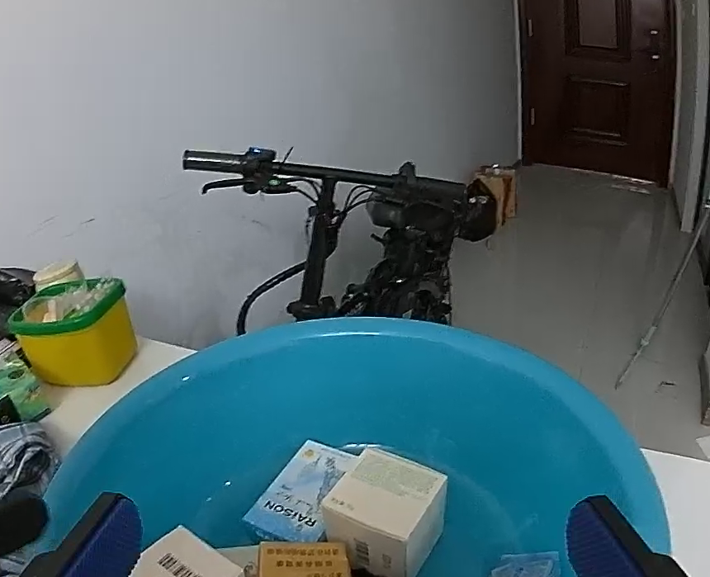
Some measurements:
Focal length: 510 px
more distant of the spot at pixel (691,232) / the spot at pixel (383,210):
The spot at pixel (691,232).
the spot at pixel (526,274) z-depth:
7.6 ft.
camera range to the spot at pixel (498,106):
10.4 ft.
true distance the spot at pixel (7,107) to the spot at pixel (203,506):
2.4 ft.
